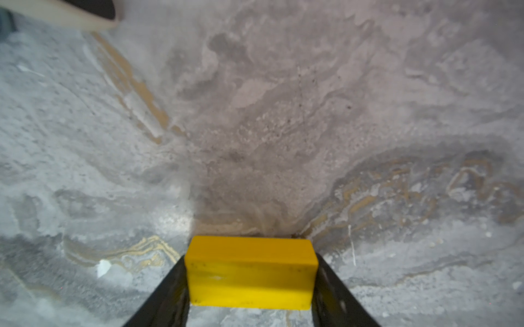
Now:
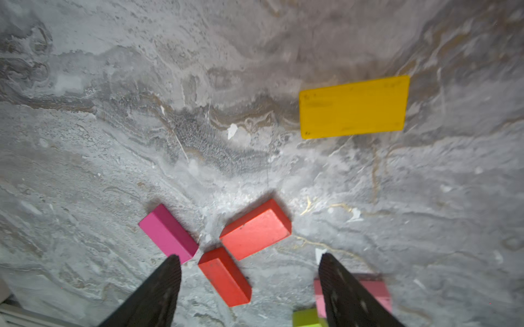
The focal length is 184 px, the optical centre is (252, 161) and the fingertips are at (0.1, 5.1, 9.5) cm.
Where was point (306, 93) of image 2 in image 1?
[193, 261]
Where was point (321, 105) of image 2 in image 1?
[214, 276]
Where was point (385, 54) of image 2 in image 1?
[295, 204]
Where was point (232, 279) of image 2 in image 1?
out of view
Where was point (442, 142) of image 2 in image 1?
[353, 290]
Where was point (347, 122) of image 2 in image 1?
[247, 296]
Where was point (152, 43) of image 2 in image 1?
out of view
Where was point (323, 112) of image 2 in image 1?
[218, 281]
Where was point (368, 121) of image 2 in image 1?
[272, 299]
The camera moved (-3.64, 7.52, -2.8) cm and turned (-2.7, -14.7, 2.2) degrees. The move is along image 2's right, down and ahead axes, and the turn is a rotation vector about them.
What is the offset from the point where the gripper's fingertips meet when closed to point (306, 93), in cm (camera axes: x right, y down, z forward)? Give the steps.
Match in image 1: (193, 261)
Lens distortion: small
Without the rotation = (193, 261) rotated by (2.7, 14.7, -2.2) degrees = (246, 247)
Parallax in y = 247 − 93 = 154 px
Pixels from centre = 247 − 161 = 86 px
Depth = (focal length × move down − pixels from centre × move ahead) ÷ parallax = (184 × 7.52 − 86 × (-2.8)) ÷ 154 = (1383.68 − (-240.8)) ÷ 154 = 1624.48 ÷ 154 = 10.5 cm
Right of the camera ≈ 3.1 cm
Down from the camera ≈ -3.6 cm
From the fingertips = (right, down, depth) − fingertips = (3.1, -3.6, 10.5) − (0.1, 5.1, 9.5) = (3.0, -8.7, 1.0) cm
If I closed now, would that point be between the fingertips? no
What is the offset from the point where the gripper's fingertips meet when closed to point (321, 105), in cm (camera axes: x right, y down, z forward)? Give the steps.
Match in image 1: (214, 276)
Lens distortion: small
Without the rotation = (214, 276) rotated by (2.7, 14.7, -2.2) degrees = (266, 263)
Parallax in y = 263 − 105 = 158 px
Pixels from centre = 263 − 161 = 102 px
Depth = (focal length × move down − pixels from centre × move ahead) ÷ parallax = (184 × 7.52 − 102 × (-2.8)) ÷ 158 = (1383.68 − (-285.6)) ÷ 158 = 1669.28 ÷ 158 = 10.6 cm
Right of the camera ≈ 4.0 cm
Down from the camera ≈ -3.0 cm
From the fingertips = (right, down, depth) − fingertips = (4.0, -3.0, 10.6) − (0.1, 5.1, 9.5) = (3.9, -8.1, 1.1) cm
If I closed now, would that point be between the fingertips? no
